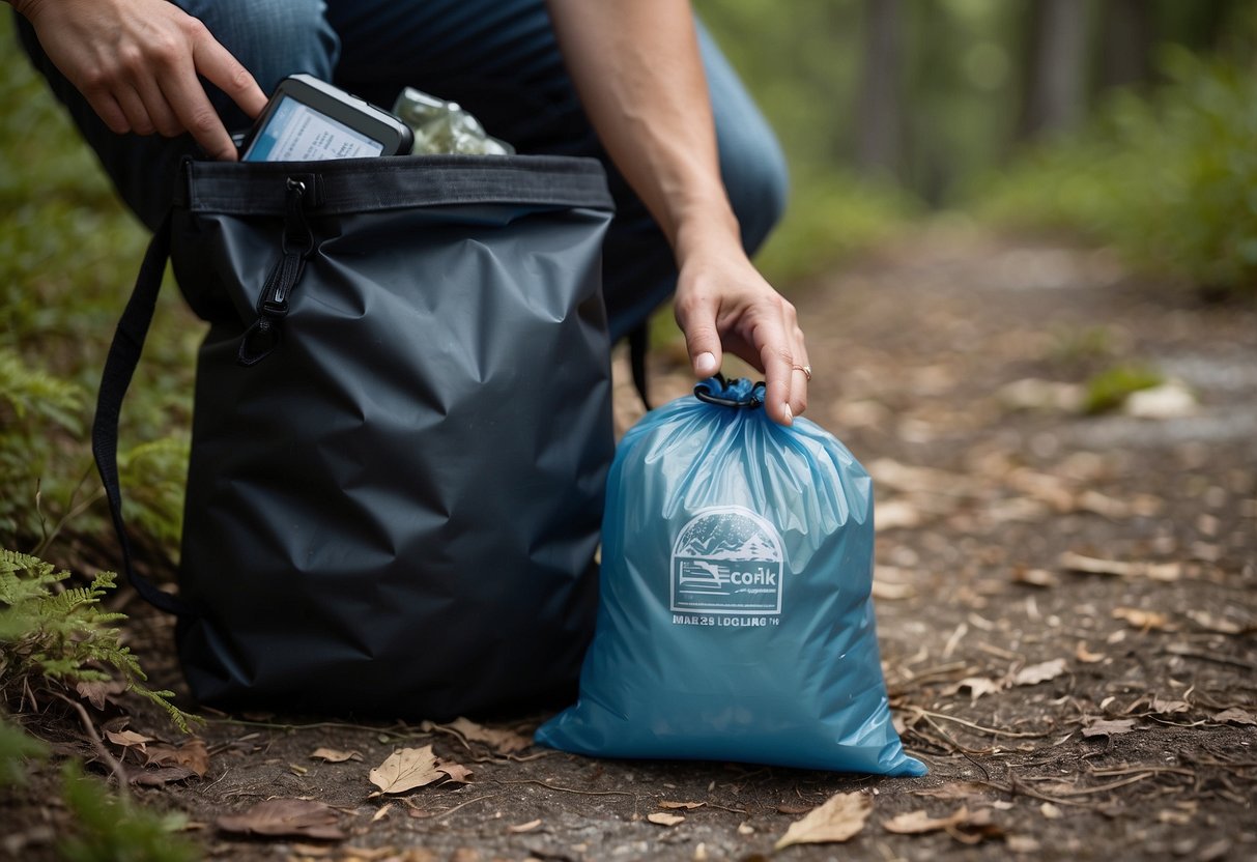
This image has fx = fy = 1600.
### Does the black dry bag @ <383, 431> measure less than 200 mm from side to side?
nope

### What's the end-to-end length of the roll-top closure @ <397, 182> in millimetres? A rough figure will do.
313 mm

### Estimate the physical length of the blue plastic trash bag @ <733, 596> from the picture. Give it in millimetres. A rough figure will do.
273 mm

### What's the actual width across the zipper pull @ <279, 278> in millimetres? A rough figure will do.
20 mm

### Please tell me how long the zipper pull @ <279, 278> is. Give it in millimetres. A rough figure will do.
141 mm

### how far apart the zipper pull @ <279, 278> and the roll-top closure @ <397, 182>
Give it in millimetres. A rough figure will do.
111 mm

